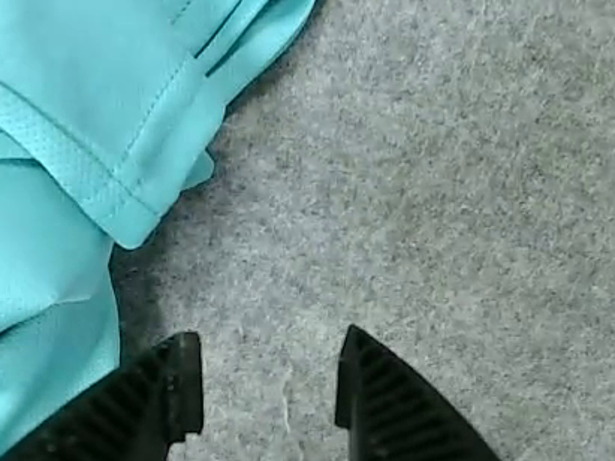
1. am i right that the point at (442,180) is further from camera than the point at (112,102)
Options: No | Yes
Yes
2. Next: the point at (112,93) or the point at (258,139), which is closer to the camera?
Options: the point at (112,93) | the point at (258,139)
the point at (112,93)
3. How far apart are the point at (404,394) and the point at (112,102) in real space, point to point?
Options: 6 centimetres | 4 centimetres | 9 centimetres
9 centimetres
4. How far does the point at (404,394) lie from the point of view of this shot?
Options: 2 centimetres | 3 centimetres | 6 centimetres | 11 centimetres
11 centimetres
5. I want to know how far the point at (440,261) is from the camera.
Options: 23 centimetres | 41 centimetres
23 centimetres
6. Say the depth of the point at (525,415).
Options: 51 centimetres | 11 centimetres | 24 centimetres
24 centimetres
7. Distance, the point at (442,180) to the point at (258,139)?
Options: 3 centimetres | 4 centimetres | 6 centimetres | 9 centimetres
6 centimetres
